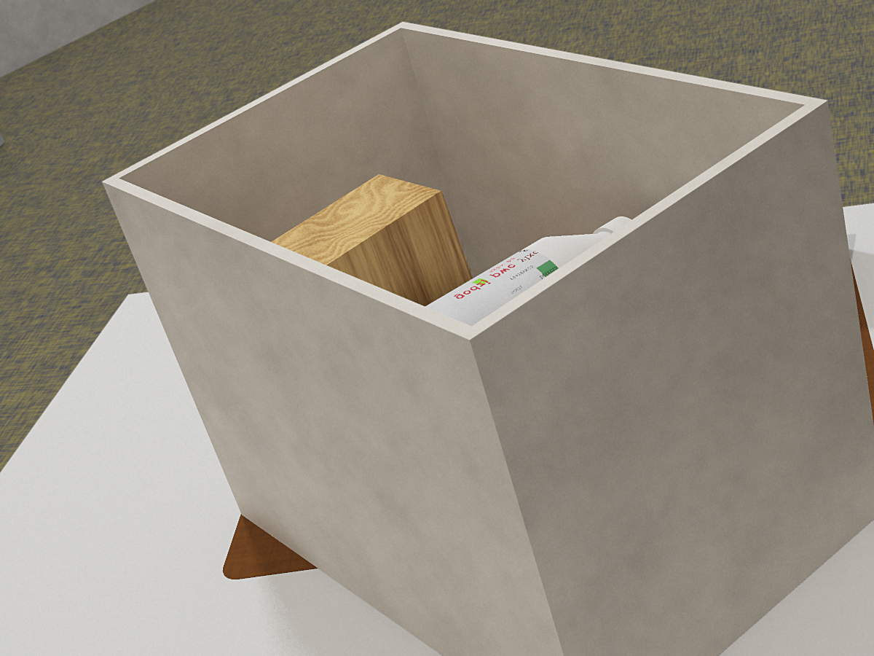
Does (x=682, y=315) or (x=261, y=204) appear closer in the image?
(x=682, y=315)

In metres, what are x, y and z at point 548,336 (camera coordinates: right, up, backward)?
(0.041, -0.003, -0.561)

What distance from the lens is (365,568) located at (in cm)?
75.1

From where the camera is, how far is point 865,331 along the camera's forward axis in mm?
863

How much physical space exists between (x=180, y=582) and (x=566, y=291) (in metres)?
0.367

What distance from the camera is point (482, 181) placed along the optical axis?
0.858 metres

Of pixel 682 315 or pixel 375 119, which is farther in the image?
pixel 375 119

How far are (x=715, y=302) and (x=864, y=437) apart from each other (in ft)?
0.461

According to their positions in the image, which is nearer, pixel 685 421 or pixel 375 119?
pixel 685 421

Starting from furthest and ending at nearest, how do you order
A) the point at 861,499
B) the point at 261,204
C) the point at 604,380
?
the point at 261,204 > the point at 861,499 > the point at 604,380

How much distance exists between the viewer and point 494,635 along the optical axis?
2.172 feet

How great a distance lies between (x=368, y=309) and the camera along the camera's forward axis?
0.591 m

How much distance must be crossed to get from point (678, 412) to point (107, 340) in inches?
23.47

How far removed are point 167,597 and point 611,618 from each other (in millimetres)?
297

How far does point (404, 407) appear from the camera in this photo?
612 mm

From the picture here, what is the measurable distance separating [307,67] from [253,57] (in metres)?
0.213

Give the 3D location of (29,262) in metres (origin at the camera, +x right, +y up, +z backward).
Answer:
(-0.764, 0.124, -2.817)

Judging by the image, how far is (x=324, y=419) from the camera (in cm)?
69.0

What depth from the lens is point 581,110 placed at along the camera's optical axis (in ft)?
2.460

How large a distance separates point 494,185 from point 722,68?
1.985 m

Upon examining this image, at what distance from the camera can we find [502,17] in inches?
128.78

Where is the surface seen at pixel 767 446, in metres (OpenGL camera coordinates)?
(0.145, -0.052, -0.662)

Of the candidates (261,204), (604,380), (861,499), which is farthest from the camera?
(261,204)
